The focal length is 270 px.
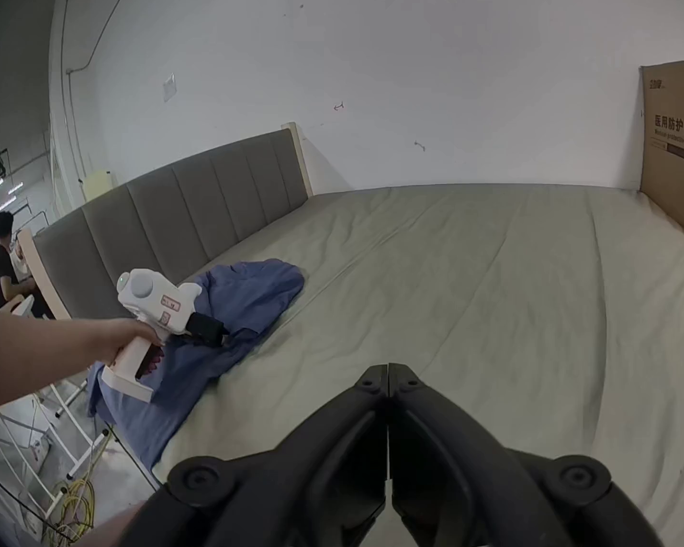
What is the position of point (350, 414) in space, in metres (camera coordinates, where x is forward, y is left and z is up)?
(0.077, -0.001, -0.043)

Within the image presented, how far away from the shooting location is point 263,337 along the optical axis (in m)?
0.464

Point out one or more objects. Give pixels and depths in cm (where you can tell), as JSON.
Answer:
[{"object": "person", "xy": [4, 265]}, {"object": "shirt", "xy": [254, 285], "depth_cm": 55.8}]

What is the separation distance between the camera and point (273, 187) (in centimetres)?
111.2

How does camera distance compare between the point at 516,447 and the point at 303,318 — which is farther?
the point at 303,318

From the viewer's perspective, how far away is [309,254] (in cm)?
70.6

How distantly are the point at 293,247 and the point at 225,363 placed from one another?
432 mm

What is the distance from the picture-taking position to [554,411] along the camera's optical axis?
20.8 centimetres

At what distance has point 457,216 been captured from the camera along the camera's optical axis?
69.4 cm

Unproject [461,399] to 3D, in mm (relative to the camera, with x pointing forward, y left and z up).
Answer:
(269, -131, -148)

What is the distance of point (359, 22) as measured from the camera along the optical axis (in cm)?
78.2

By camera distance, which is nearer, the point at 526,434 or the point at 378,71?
the point at 526,434

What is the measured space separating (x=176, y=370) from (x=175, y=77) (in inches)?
81.70

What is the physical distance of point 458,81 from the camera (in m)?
0.762

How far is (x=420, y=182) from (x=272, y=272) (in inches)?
30.39

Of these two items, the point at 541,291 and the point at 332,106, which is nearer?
the point at 541,291

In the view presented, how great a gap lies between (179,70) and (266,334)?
2040 millimetres

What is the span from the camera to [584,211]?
53.5 cm
